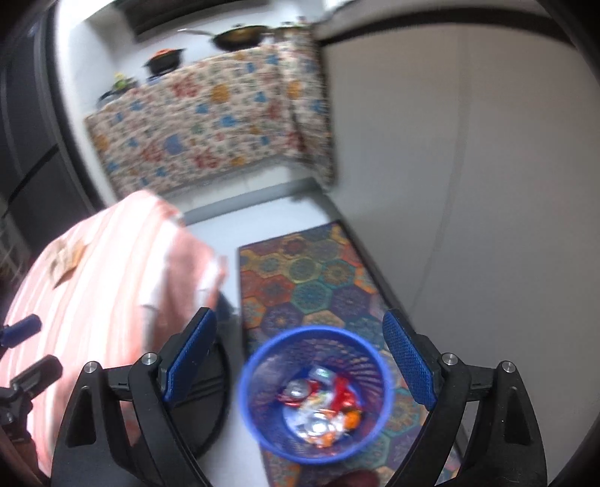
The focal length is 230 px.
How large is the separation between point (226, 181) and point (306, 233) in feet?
1.592

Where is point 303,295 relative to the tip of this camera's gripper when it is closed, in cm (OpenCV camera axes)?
(2.2, 12.5, 63.8)

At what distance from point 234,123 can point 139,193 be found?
0.586 metres

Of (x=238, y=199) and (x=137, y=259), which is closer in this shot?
(x=137, y=259)

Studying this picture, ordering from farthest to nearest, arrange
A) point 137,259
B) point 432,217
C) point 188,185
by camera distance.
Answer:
point 188,185
point 432,217
point 137,259

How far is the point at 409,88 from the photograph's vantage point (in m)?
0.279

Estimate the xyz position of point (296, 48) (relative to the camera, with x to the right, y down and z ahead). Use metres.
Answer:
(-0.002, -0.734, 0.619)

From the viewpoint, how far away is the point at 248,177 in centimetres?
110.4

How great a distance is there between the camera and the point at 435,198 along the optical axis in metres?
0.330

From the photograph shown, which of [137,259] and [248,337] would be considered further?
[248,337]

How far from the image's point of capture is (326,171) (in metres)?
0.823

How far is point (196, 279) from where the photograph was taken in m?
0.358

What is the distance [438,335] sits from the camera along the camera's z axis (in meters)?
0.402

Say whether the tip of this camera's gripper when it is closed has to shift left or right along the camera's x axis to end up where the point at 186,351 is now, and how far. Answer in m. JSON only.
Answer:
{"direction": "left", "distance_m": 0.045}

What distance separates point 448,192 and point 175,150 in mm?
1035

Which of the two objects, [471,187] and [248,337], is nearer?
[471,187]

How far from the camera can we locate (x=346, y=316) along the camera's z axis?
0.686m

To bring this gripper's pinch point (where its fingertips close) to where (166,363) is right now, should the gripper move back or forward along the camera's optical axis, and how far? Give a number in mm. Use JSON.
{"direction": "back", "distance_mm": 62}

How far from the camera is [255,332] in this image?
68.6cm

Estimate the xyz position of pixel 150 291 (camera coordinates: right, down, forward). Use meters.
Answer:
(-0.178, 0.054, 0.238)

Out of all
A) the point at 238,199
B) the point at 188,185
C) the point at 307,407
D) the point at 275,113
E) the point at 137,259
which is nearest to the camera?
the point at 137,259

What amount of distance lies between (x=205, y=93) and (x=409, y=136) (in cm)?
84.0

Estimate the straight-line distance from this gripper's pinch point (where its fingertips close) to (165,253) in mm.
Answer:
260

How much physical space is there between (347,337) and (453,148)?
0.358 meters

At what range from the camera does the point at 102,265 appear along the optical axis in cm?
28.5

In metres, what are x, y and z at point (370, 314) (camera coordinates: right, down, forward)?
(0.231, 0.209, 0.677)

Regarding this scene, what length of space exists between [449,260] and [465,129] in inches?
8.63
